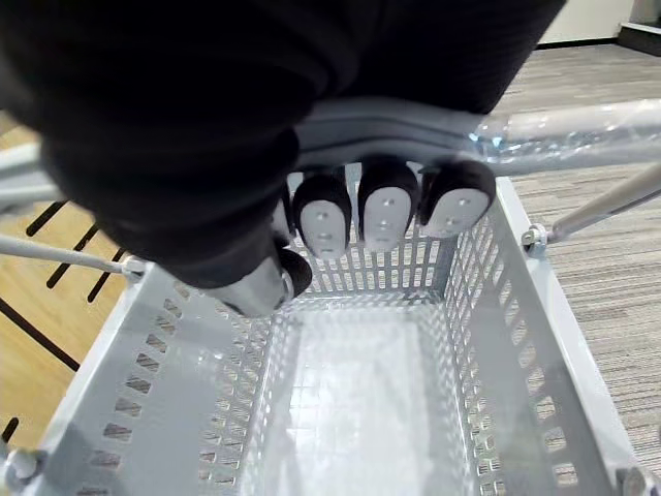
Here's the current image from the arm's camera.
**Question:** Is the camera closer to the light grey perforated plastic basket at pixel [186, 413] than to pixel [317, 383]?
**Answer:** yes

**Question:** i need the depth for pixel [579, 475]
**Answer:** Maybe 11.3 cm.

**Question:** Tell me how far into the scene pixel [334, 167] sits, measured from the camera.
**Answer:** Somewhere near 8.2 cm.

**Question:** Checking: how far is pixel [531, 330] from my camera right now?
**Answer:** 15.3 cm.

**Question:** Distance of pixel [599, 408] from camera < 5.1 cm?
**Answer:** no

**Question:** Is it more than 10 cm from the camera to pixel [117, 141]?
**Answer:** no

